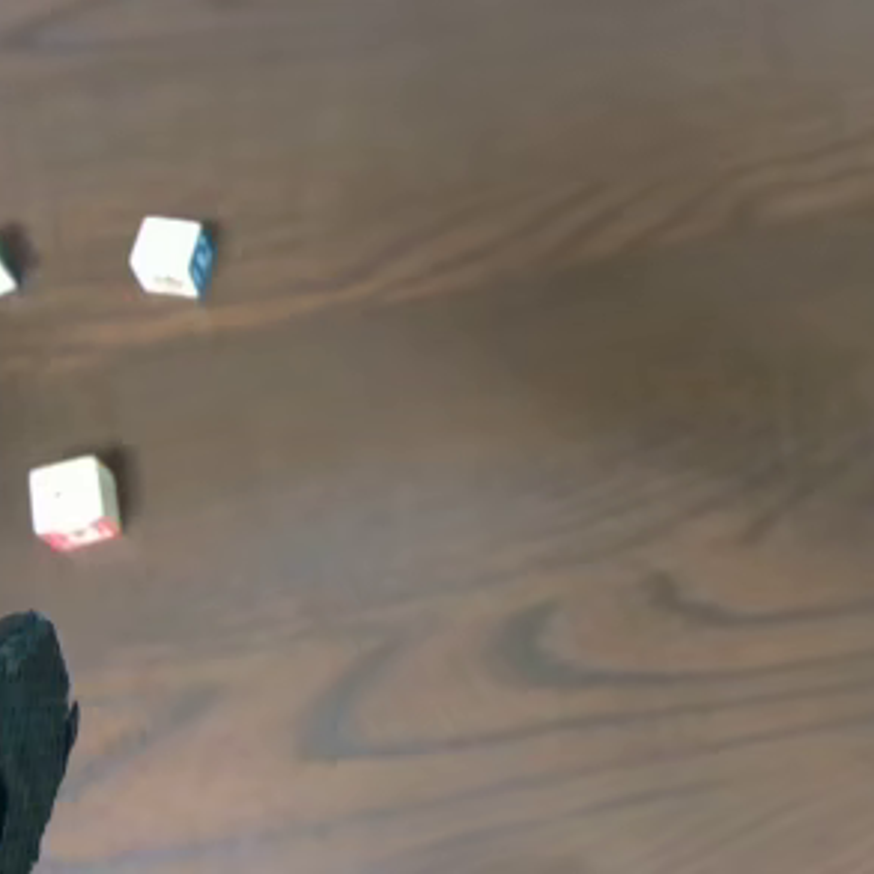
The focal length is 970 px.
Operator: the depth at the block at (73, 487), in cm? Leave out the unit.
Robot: 44.5
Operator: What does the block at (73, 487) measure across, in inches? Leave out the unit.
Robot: 1.4
